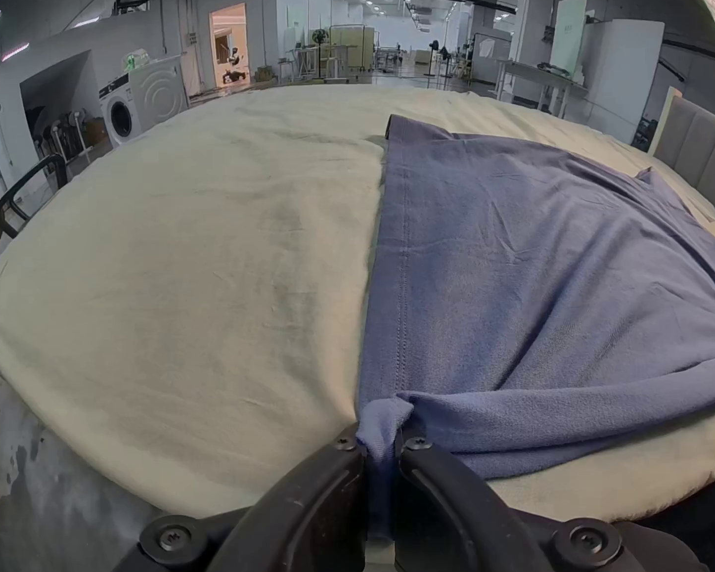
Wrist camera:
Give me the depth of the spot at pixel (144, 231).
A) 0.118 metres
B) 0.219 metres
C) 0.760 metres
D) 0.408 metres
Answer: B) 0.219 metres
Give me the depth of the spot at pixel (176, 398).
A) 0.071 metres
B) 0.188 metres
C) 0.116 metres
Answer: C) 0.116 metres
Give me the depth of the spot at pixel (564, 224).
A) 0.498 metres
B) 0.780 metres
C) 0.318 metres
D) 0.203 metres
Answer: D) 0.203 metres
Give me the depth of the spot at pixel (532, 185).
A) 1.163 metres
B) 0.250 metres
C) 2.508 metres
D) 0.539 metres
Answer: B) 0.250 metres
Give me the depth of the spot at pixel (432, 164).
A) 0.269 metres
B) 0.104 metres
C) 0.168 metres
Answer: A) 0.269 metres
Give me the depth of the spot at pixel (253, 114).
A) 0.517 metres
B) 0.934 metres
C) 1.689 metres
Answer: A) 0.517 metres
